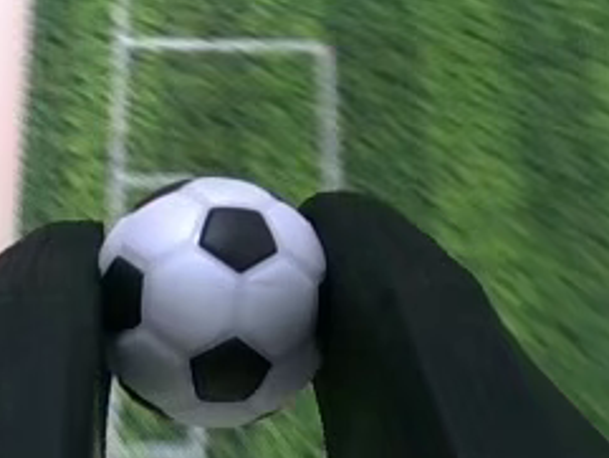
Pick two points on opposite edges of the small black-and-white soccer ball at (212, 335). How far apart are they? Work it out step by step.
Physical size ≈ 2.2 cm
Edge pixels: (212, 178), (212, 426)
Size in pixels = 426 - 178 = 248 px
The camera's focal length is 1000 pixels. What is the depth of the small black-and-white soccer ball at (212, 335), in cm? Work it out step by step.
Distance from the camera = focal length * physical size / size in pixels = 1000 * 2.2 / 248 = 8.9 cm
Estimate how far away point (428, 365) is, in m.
0.069
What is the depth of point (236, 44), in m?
0.150
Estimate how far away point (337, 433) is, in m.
0.085
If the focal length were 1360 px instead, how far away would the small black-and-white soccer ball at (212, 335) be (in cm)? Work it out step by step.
Distance from the camera = focal length * physical size / size in pixels = 1360 * 2.2 / 248 = 12.1 cm
